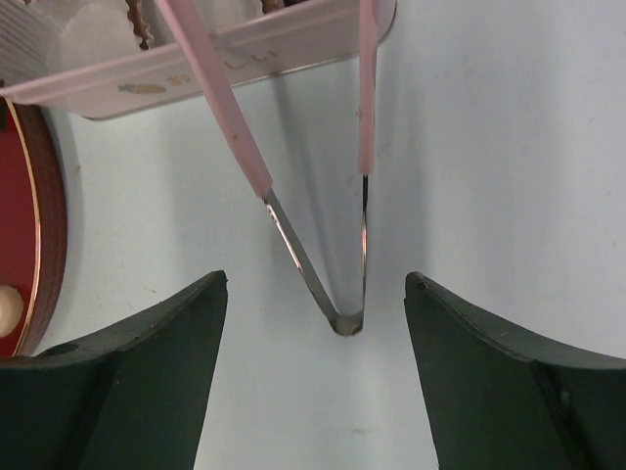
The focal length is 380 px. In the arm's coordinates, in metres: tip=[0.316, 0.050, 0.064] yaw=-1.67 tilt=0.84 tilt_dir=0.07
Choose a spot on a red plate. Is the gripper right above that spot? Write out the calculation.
Red plate: at (44, 257)
Where the gripper would land: (333, 264)
Gap right in the image ≈ -0.150 m
Gap up in the image ≈ 0.005 m
Image right, in the arm's axes = (cos(yaw), sin(yaw)) = (cos(-1.67), sin(-1.67)) = (-0.099, -0.995)
Image up, in the arm's axes = (-sin(yaw), cos(yaw)) = (0.995, -0.099)
Move = gap right × image right + gap up × image up = -0.150 × (-0.099, -0.995) + 0.005 × (0.995, -0.099) = (0.020, 0.149) m
New position = tip + move = (0.316, 0.050) + (0.020, 0.149) = (0.336, 0.199) m
Length of the move = √(0.020² + 0.149²) = 0.150 m
Lined up (within 0.02 m)? 0.150 ≥ 0.02, so no
